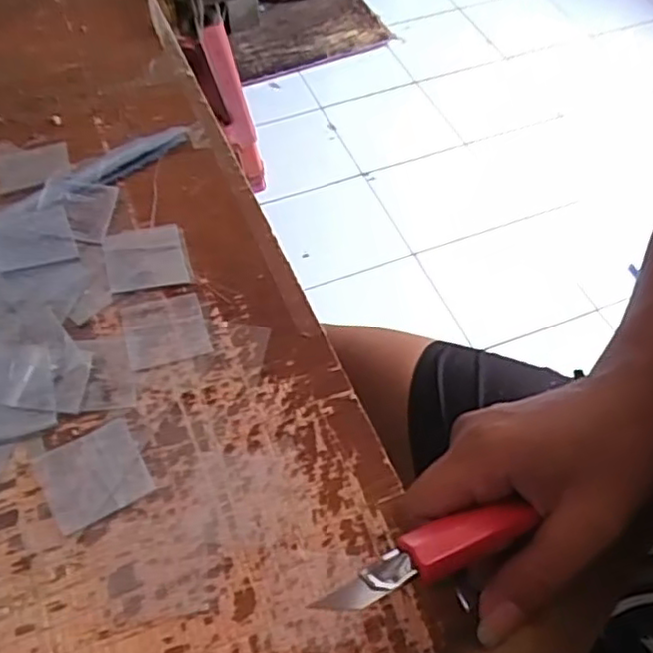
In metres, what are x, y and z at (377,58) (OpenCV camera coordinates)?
(0.158, -0.822, 2.066)

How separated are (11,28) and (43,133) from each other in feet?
0.47

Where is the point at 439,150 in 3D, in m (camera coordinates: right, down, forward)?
(0.304, -0.472, 1.807)

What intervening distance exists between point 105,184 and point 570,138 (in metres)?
1.59

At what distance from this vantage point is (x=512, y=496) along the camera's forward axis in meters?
0.30

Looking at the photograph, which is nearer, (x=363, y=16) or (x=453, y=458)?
(x=453, y=458)

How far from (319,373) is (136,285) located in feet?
0.41

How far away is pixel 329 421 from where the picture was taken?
0.36 metres

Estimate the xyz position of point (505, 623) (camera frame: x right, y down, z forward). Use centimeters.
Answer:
(7.7, 12.7, 28.8)

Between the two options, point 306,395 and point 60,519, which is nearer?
point 60,519

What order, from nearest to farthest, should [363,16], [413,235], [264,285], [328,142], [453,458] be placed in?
[453,458] < [264,285] < [413,235] < [328,142] < [363,16]

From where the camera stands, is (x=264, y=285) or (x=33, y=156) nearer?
(x=264, y=285)

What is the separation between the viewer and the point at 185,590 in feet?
1.00

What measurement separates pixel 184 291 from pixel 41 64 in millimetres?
275

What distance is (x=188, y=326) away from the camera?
39.2 cm

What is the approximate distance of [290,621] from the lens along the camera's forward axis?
29.9cm

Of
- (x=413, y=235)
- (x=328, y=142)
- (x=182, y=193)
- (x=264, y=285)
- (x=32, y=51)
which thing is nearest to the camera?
(x=264, y=285)

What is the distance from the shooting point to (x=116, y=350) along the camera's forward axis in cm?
38.0

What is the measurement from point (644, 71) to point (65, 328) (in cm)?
206.5

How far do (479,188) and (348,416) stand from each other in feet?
4.79

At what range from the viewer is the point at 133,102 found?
513 millimetres

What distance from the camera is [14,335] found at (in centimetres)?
37.6

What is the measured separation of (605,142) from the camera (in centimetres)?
177.6
